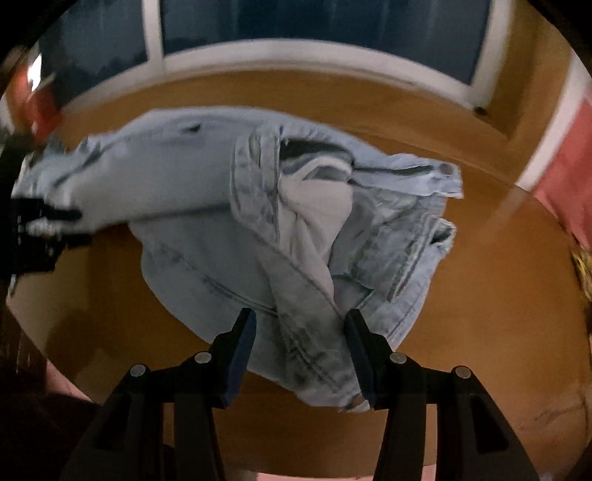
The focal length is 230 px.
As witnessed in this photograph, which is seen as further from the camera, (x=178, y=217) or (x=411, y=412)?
(x=178, y=217)

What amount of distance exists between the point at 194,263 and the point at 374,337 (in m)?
0.149

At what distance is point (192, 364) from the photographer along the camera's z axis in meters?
0.072

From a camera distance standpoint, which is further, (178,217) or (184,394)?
(178,217)

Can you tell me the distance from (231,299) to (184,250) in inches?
2.41

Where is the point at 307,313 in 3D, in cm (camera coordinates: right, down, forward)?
(0.6, 3.5, 12.2)

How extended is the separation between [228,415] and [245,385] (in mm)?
31

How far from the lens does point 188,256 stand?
7.02 inches

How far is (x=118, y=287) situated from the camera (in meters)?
0.186

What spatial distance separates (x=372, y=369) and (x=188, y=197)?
0.182 metres

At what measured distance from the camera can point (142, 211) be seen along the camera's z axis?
0.178 m

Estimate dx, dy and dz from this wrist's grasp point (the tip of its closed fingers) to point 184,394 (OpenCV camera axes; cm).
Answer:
(-3.7, 1.1, -7.3)

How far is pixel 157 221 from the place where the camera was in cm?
18.6

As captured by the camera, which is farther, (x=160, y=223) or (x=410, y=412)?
(x=160, y=223)

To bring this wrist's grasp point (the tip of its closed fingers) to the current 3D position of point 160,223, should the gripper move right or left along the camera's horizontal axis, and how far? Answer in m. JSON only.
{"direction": "left", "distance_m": 0.127}

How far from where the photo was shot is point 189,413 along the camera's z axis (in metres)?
0.049

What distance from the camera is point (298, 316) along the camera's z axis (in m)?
0.123

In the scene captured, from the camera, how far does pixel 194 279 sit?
173mm

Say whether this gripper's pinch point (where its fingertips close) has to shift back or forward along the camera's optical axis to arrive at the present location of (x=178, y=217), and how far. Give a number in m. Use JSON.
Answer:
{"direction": "forward", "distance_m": 0.055}

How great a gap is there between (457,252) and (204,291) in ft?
0.935

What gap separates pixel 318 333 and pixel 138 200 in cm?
19.6

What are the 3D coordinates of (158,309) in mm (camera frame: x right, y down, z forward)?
(-129, 56, 180)

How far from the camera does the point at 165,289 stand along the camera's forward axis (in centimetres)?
17.1

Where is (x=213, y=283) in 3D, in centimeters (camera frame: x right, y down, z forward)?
(-6.6, 2.7, 17.1)

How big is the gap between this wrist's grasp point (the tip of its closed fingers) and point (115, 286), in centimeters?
20.4
